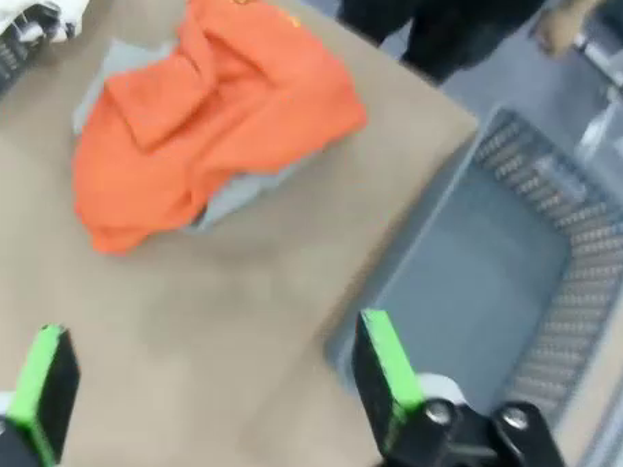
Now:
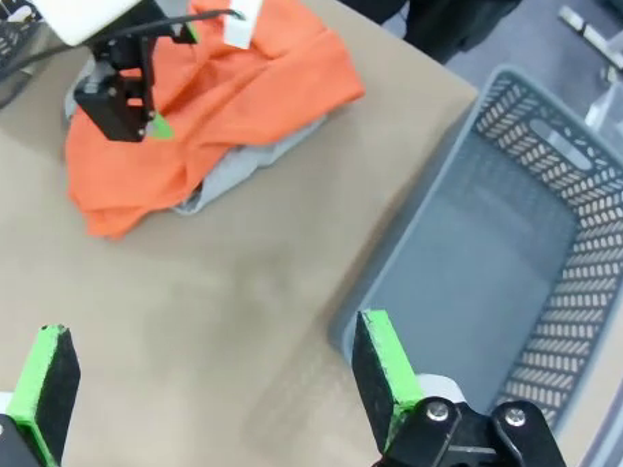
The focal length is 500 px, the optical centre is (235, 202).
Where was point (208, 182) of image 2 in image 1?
[212, 205]
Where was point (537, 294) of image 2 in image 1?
[529, 318]
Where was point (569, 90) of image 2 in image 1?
[567, 108]
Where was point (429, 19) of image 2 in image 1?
[431, 38]
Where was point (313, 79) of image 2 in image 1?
[318, 109]
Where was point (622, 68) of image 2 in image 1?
[621, 87]
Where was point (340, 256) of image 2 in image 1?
[338, 278]
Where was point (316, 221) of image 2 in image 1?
[315, 244]
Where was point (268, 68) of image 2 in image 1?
[274, 96]
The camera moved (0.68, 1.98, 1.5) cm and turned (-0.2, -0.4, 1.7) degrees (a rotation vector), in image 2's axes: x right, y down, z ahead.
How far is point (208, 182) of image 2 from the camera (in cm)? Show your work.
Same point in image 1: (212, 205)
Lens distortion: small
Without the rotation = (212, 205) rotated by (0.2, 0.4, -1.7) degrees = (216, 204)
Shift in y = 204 - 182 = 22 px
Pixels from centre = 204 - 202 = 2 px
Depth = (focal length · move down - pixels from centre · move ahead) / shift = (500 · 1.98 - 2 · 1.5) / 22 = (990 - 3) / 22 = 987 / 22 = 44.9 cm
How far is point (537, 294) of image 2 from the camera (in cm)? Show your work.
Same point in image 1: (529, 318)
Lens distortion: too large to triangulate
Estimated depth ≈ 47.6 cm
